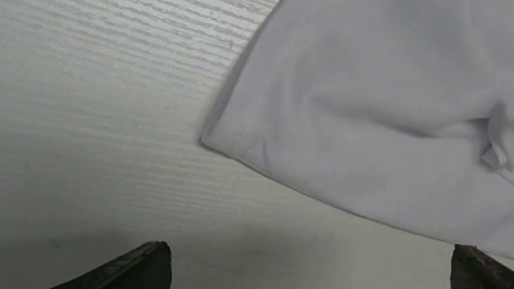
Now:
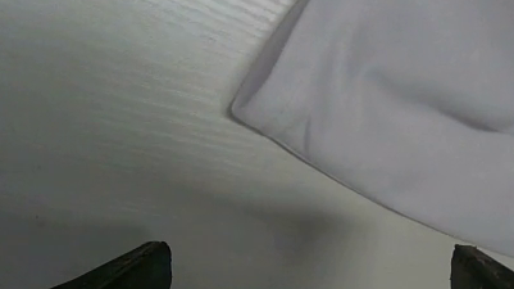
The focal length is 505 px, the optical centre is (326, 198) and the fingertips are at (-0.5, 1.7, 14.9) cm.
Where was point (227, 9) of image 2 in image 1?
[190, 60]
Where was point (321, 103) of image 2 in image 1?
[274, 126]
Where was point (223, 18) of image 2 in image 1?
[187, 67]
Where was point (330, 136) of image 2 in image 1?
[285, 153]
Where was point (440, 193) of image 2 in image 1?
[393, 194]
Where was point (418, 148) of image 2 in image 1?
[365, 156]
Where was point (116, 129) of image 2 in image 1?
[109, 162]
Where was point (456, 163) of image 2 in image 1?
[402, 166]
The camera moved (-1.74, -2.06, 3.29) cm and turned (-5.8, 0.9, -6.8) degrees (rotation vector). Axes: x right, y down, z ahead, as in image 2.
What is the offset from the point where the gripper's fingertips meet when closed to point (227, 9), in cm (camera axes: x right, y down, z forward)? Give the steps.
Same point in image 1: (190, 60)
Lens distortion: small
Without the rotation = (190, 60) rotated by (5.8, -0.9, 6.8) degrees = (198, -14)
Disparity in x = 198 - 227 = -29 px
Pixels from centre = 198 - 326 = -128 px
Depth = (focal length · move right - pixels from centre · move ahead) / disparity = (505 · (-1.74) - (-128) · 3.29) / (-29) = (-878.7 - (-421.12)) / (-29) = -457.58 / (-29) = 15.8 cm
Right of the camera = (x - centre x) · depth / focal length = (227 - 326) · 15.8 / 505 = -3.1 cm
Down from the camera = (y - centre y) · depth / focal length = (9 - 198) · 15.8 / 505 = -5.9 cm
Offset = (right, down, depth) - fingertips = (-3.1, -5.9, 15.8) - (-0.5, 1.7, 14.9) = (-2.6, -7.6, 0.9) cm
Would closing now pinch that exact spot? no
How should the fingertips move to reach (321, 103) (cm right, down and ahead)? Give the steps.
Same point in image 1: (274, 126)
Lens distortion: small
Without the rotation = (274, 126) rotated by (5.8, -0.9, 6.8) degrees = (277, 67)
Disparity in x = 277 - 321 = -44 px
Pixels from centre = 277 - 326 = -49 px
Depth = (focal length · move right - pixels from centre · move ahead) / disparity = (505 · (-1.74) - (-49) · 3.29) / (-44) = (-878.7 - (-161.21)) / (-44) = -717.49 / (-44) = 16.3 cm
Right of the camera = (x - centre x) · depth / focal length = (321 - 326) · 16.3 / 505 = -0.2 cm
Down from the camera = (y - centre y) · depth / focal length = (103 - 198) · 16.3 / 505 = -3.1 cm
Offset = (right, down, depth) - fingertips = (-0.2, -3.1, 16.3) - (-0.5, 1.7, 14.9) = (0.3, -4.8, 1.4) cm
Would closing now pinch that exact spot? no
